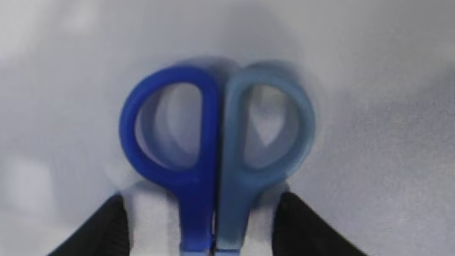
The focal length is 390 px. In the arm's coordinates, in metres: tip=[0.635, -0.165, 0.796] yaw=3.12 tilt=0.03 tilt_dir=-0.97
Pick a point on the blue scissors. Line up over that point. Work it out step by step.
Blue scissors: at (217, 190)
Where the gripper would land: (198, 205)
Offset right in the image ≈ 0.006 m
Offset up in the image ≈ 0.008 m
Image right, in the arm's axes = (cos(yaw), sin(yaw)) = (cos(3.12), sin(3.12)) = (-1.000, 0.022)
Image up, in the arm's axes = (-sin(yaw), cos(yaw)) = (-0.022, -1.000)
Move = offset right * image right + offset up * image up = 0.006 * (-1.000, 0.022) + 0.008 * (-0.022, -1.000) = (-0.006, -0.008) m
Goal = tip + move = (0.635, -0.165) + (-0.006, -0.008) = (0.629, -0.173) m
Length of the move = sqrt((-0.006)^2 + (-0.008)^2) = 0.010 m
Already lined up (within 0.02 m)? 0.010 < 0.02, so yes
